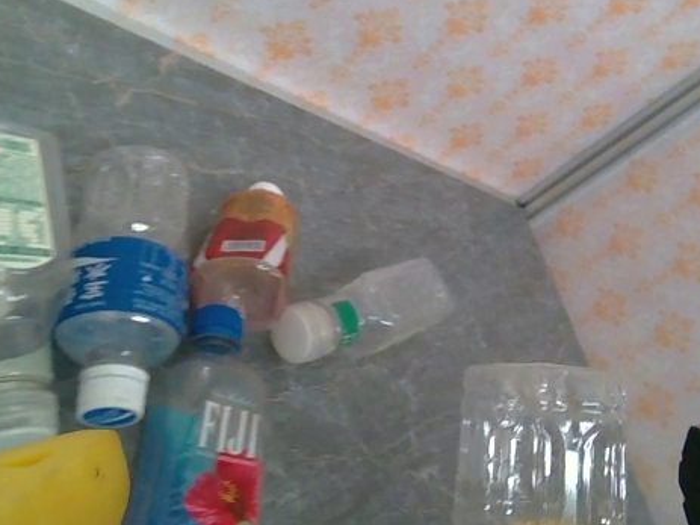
- Which way would you flick the FIJI bottle located at <203, 478>, left or right from the camera's view, to shrink its gap to the held bottle located at <543, 448>?
- right
- Wedging a spacer between the FIJI bottle located at <203, 478> and the held bottle located at <543, 448>, should it be placed just right or left of the held bottle located at <543, 448> in the image?
- left
